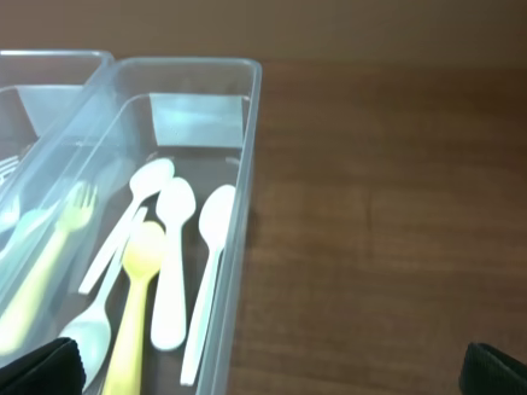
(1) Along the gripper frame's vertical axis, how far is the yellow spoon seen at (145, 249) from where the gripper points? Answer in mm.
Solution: Shift 78 millimetres down.
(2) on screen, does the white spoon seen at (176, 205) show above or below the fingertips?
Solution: The white spoon seen at (176, 205) appears above the fingertips in the photo.
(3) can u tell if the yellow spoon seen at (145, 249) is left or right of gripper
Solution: Left for the yellow spoon seen at (145, 249).
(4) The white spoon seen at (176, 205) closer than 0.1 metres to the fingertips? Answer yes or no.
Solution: no
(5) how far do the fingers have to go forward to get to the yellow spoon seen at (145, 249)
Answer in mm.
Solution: About 192 millimetres, forward only.
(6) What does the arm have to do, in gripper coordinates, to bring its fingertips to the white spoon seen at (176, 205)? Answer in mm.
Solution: Go 83 millimetres left, 61 millimetres down and 238 millimetres forward.
